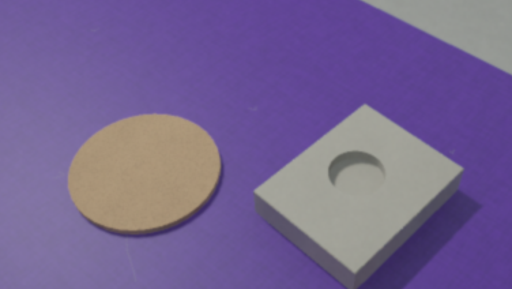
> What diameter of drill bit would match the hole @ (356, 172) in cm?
3.2
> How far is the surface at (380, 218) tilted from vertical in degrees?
90
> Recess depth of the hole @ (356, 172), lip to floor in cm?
0.7
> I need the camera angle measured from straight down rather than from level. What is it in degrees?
41
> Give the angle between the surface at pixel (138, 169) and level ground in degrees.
0
